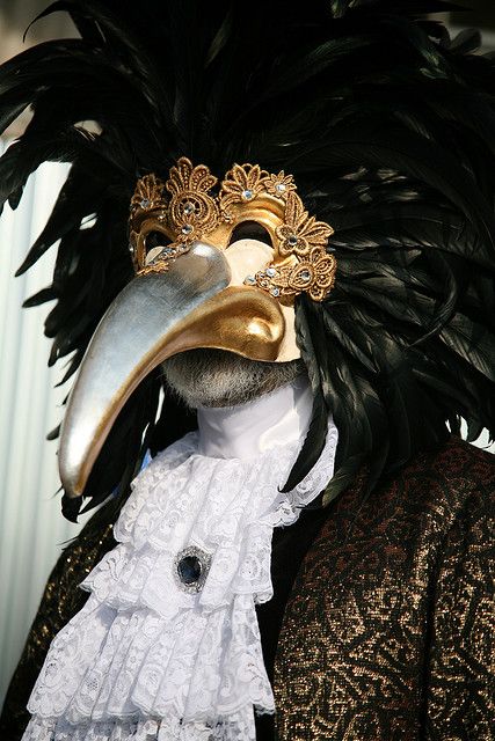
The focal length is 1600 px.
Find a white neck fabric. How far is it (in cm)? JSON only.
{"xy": [166, 622], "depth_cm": 132.6}
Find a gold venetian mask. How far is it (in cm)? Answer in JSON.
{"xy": [196, 290], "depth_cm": 129.8}
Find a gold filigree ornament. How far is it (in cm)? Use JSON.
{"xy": [223, 220], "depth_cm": 135.5}
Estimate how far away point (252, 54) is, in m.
1.368
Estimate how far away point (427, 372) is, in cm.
136.8
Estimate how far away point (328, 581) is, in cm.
129.1
